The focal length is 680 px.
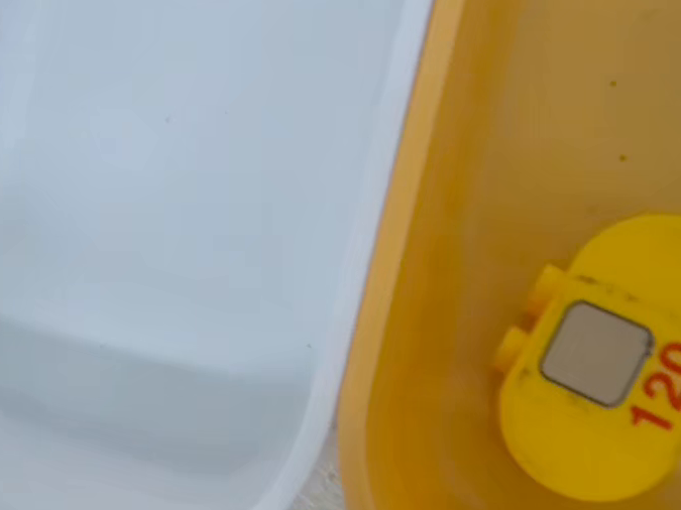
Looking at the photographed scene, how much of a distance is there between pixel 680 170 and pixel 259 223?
0.114 meters

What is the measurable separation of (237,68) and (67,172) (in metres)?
0.066

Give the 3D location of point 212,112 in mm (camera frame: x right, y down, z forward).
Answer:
(-44, -42, 227)

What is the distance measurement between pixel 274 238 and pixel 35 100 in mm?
101

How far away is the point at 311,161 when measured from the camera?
0.218 metres

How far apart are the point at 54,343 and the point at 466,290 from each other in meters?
0.133

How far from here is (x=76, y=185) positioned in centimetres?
22.9

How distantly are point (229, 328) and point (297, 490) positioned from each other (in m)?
0.082

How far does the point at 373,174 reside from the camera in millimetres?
149

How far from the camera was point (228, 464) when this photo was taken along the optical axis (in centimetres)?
20.2

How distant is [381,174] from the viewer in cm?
14.9

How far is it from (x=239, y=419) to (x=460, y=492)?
0.222 ft

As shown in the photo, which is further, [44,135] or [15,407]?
[44,135]

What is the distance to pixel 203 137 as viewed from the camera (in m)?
0.225

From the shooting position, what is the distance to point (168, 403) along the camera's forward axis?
0.209 m

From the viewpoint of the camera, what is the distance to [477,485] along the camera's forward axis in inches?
7.63

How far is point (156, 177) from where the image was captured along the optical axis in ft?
0.738

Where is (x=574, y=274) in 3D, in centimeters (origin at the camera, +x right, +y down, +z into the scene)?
(5.2, 0.6, 17.1)

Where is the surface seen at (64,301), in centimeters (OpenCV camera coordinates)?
(-9.5, 1.5, 22.1)
